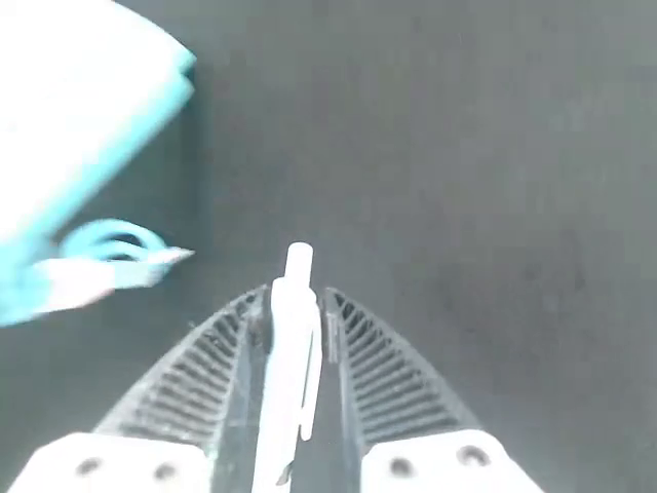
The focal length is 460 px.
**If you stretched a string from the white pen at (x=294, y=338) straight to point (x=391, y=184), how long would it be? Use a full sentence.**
distance from the white pen at (x=294, y=338) to point (x=391, y=184) is roughly 17.0 cm

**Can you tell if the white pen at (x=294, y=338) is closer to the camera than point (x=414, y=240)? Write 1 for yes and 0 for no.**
1

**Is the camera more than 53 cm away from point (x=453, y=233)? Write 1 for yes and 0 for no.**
0

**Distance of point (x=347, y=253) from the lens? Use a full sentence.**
The depth of point (x=347, y=253) is 27.3 cm.

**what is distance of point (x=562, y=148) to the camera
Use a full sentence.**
As far as I can tell, point (x=562, y=148) is 30.0 cm from the camera.

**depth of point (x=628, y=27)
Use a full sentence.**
In camera coordinates, point (x=628, y=27) has a depth of 31.7 cm.

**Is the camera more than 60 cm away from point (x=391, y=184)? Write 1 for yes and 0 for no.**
0

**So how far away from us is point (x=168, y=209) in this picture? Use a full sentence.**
The depth of point (x=168, y=209) is 26.0 cm.

